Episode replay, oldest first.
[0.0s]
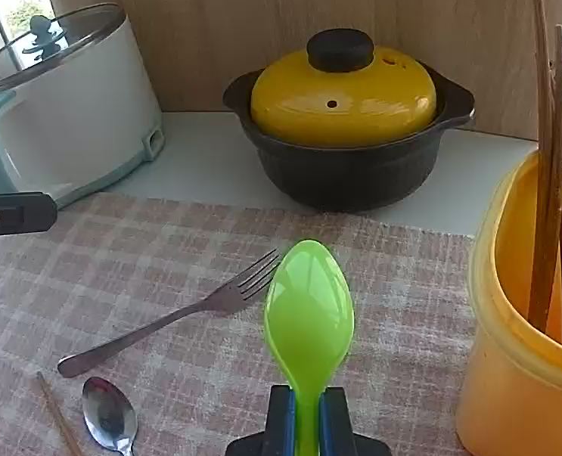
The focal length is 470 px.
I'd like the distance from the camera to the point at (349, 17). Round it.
40 cm.
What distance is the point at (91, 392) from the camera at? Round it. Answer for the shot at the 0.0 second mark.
About 28 cm.
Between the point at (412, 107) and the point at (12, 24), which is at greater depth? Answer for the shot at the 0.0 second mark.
I think the point at (12, 24).
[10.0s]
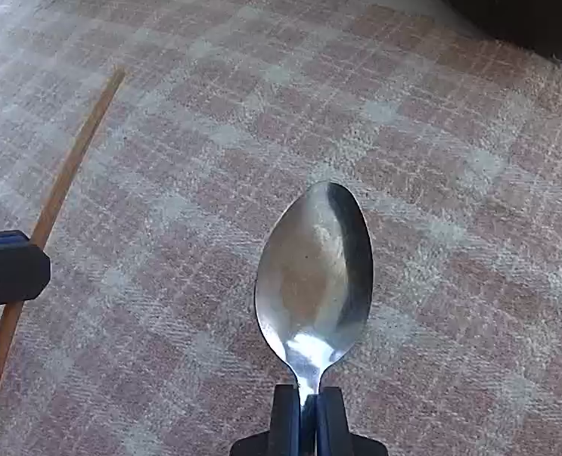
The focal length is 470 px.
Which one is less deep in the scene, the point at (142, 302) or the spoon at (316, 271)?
That would be the spoon at (316, 271).
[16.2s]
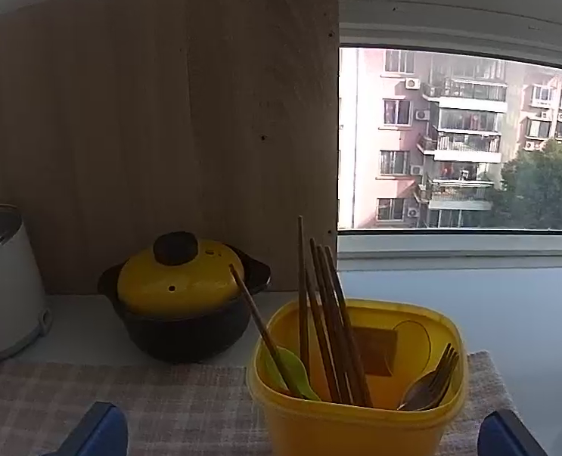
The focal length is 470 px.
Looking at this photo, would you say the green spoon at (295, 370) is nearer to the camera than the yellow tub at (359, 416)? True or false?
False.
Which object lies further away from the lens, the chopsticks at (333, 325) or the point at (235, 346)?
The point at (235, 346) is deeper.
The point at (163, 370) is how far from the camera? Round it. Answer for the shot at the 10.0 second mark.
Somewhere near 15 cm.
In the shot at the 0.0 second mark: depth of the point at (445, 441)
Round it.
The camera is 23 cm from the point at (445, 441).
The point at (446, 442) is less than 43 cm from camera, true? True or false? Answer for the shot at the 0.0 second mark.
True.
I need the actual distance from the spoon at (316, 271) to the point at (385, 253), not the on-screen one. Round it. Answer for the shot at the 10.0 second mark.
Straight line: 4 cm.
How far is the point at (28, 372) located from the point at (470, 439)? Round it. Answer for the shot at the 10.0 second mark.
Approximately 17 cm.
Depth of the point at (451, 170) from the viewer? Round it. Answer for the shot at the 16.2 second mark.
It's 67 cm away.
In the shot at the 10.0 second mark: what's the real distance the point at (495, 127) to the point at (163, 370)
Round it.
roughly 16 cm
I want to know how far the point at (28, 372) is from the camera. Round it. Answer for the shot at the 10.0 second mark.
Its depth is about 16 cm.
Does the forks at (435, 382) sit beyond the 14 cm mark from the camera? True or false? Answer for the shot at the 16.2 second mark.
True.
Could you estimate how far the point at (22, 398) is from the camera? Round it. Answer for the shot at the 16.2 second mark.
I'd say 44 cm.
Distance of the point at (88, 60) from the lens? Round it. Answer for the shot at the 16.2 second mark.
It's about 51 cm away.
